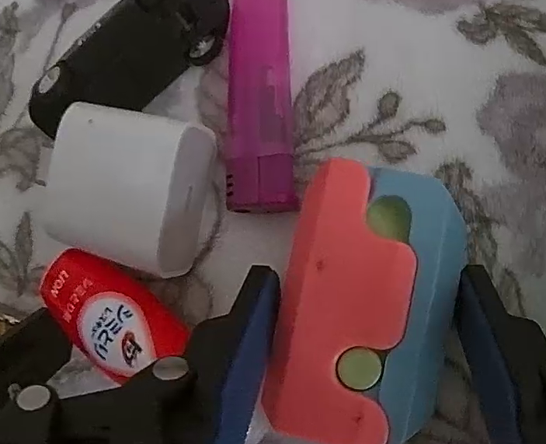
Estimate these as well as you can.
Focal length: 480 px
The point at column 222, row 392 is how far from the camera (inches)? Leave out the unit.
3
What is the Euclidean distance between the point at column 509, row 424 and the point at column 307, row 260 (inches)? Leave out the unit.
2
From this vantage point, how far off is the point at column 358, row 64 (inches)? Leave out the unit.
6
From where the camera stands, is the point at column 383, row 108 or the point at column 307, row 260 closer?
point at column 307, row 260
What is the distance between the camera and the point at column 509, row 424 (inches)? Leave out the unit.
3
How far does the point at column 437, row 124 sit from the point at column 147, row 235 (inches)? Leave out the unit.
3
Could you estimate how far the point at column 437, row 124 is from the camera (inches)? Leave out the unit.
5
